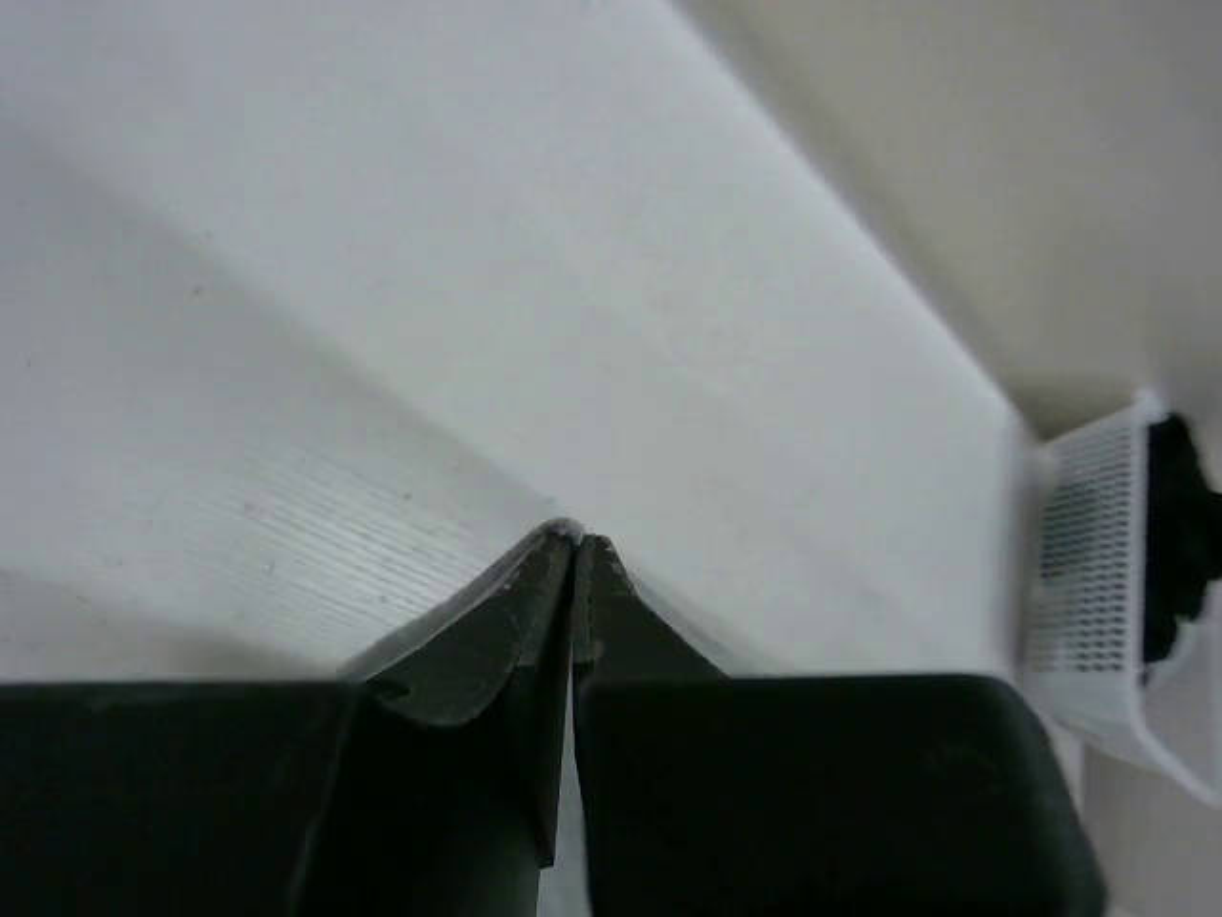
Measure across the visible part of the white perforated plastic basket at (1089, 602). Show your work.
Real size ~ 32.6 cm
Opposite edges: (1122, 411), (1122, 759)
Apparent size = 759 - 411 = 348 px
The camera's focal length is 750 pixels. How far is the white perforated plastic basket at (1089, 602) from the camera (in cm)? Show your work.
Distance = focal length * real size / apparent size = 750 * 32.6 / 348 = 70.3 cm
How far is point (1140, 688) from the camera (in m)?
0.677
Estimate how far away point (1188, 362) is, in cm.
67.3
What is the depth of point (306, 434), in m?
0.310
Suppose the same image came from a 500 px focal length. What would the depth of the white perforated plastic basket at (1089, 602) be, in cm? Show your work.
Distance = focal length * real size / apparent size = 500 * 32.6 / 348 = 46.8 cm
